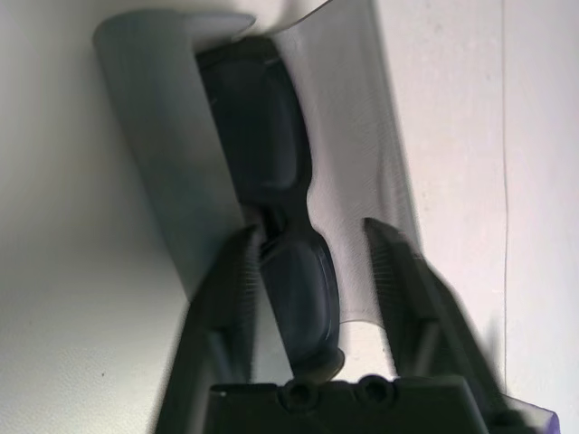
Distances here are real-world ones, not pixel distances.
What is the direct line distance between point (365, 364) and point (123, 288)? 6.1 inches
Give me the depth of point (117, 70). 4.3 inches
Which is the more distant of point (147, 254) and point (202, 216)? Point (147, 254)
Range to point (100, 134)? 5.0 inches
